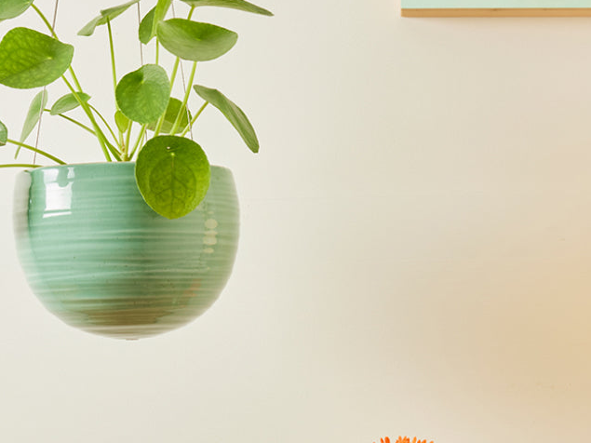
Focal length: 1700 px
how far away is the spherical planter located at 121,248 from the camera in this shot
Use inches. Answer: Maybe 62.0in.
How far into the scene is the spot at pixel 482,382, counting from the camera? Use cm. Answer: 188.4cm or so.
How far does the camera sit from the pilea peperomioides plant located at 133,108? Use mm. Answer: Depth: 1520mm.
